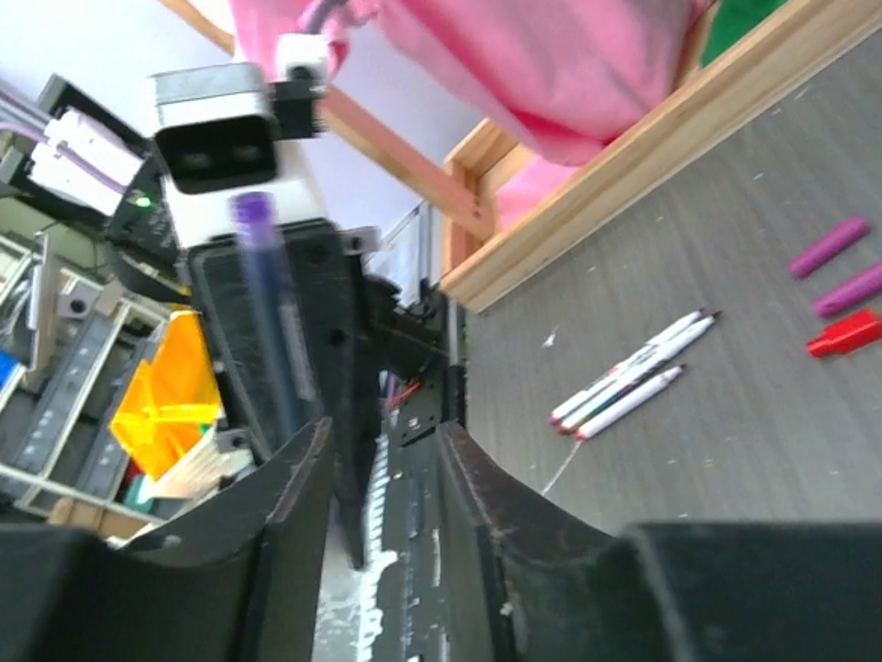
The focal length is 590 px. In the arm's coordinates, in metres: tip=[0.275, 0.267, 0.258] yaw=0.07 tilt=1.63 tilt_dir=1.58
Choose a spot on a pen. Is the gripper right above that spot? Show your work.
Pen: pixel (267, 294)
Going straight down, the gripper lands at: (787, 659)
Offset right in the image ≈ -0.033 m
Offset up in the image ≈ 0.067 m
Image right, in the arm's axes = (cos(yaw), sin(yaw)) = (cos(0.07), sin(0.07)) = (0.998, 0.070)
Image up, in the arm's axes = (-sin(yaw), cos(yaw)) = (-0.070, 0.998)
Move = offset right · image right + offset up · image up = -0.033 · (0.998, 0.070) + 0.067 · (-0.070, 0.998) = (-0.038, 0.065) m
Target = tip + move = (0.275, 0.267) + (-0.038, 0.065) = (0.237, 0.332) m
Length of the move = √((-0.038)² + 0.065²) = 0.075 m
Lined up (within 0.02 m)? 0.075 ≥ 0.02, so no
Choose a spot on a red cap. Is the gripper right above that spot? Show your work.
Red cap: pixel (845, 334)
Going straight down, the gripper lands at: (787, 659)
Offset right in the image ≈ 0.095 m
Offset up in the image ≈ 0.131 m
Image right, in the arm's axes = (cos(yaw), sin(yaw)) = (cos(0.07), sin(0.07)) = (0.998, 0.070)
Image up, in the arm's axes = (-sin(yaw), cos(yaw)) = (-0.070, 0.998)
Move = offset right · image right + offset up · image up = 0.095 · (0.998, 0.070) + 0.131 · (-0.070, 0.998) = (0.086, 0.137) m
Target = tip + move = (0.275, 0.267) + (0.086, 0.137) = (0.361, 0.404) m
Length of the move = √(0.086² + 0.137²) = 0.162 m
Lined up (within 0.02 m)? 0.162 ≥ 0.02, so no
